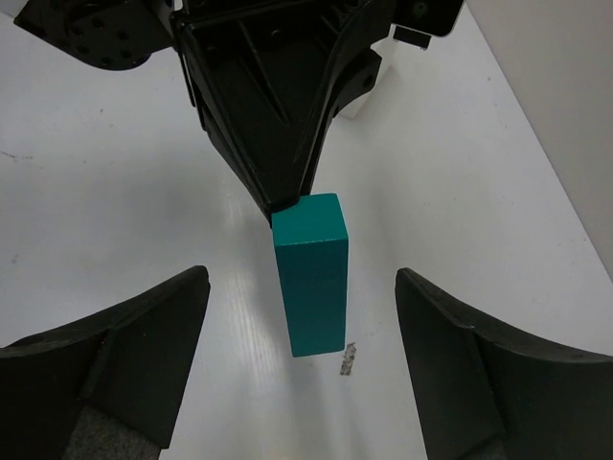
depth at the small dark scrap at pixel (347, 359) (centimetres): 35.4
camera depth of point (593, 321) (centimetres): 39.2
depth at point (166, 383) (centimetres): 10.8
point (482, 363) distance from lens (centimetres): 7.1
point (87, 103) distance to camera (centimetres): 44.3
